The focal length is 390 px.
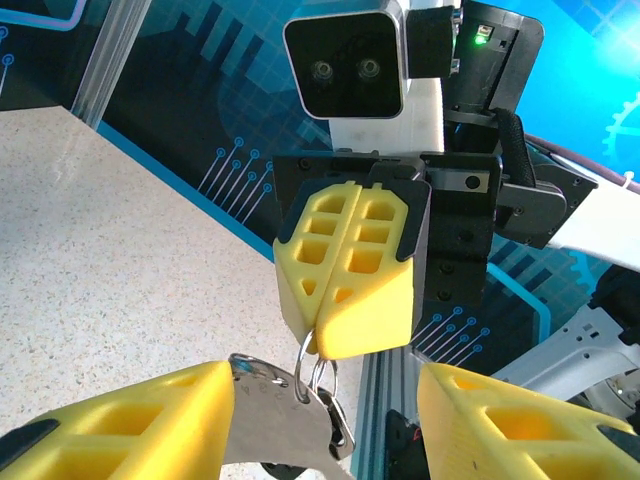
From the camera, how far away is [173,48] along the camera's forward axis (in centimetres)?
68.2

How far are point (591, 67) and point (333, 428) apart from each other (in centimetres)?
68.6

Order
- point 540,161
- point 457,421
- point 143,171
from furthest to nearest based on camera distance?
point 143,171 → point 540,161 → point 457,421

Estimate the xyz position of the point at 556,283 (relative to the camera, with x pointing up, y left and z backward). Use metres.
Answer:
(-0.082, -0.442, -0.721)

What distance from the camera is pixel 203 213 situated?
2.355ft

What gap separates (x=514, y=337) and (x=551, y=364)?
0.373 metres

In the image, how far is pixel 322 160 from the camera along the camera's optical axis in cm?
17.6

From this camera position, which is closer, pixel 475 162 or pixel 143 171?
pixel 475 162

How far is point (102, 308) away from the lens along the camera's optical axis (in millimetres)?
448

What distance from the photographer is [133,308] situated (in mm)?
473

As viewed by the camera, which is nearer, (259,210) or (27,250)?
(27,250)

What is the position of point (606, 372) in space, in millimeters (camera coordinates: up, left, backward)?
(-138, -296, -398)

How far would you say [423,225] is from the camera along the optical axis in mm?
135

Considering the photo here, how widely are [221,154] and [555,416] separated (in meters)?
0.740

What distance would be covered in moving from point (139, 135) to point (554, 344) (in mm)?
768

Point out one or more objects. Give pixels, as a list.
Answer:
- small wire rings (318, 366)

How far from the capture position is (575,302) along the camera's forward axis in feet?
2.392

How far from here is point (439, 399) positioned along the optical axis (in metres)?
0.077
